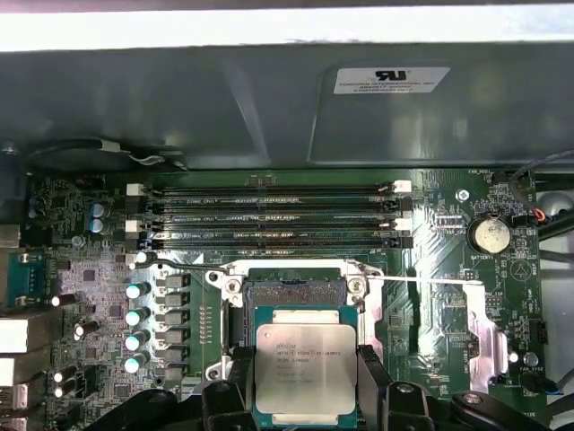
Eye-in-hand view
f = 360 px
The point at (79, 168): more than 8.2 centimetres from the lens or not? Answer yes or no.
Yes.
At which pixel can you see a round coin battery, and how far away, in cm?
(491, 235), 20.1 centimetres
What is the distance between the camera and the point at (448, 161), in cm?
20.2
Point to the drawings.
Drawings not found.
Do you have the green motherboard in sight? Answer yes or no.
Yes.
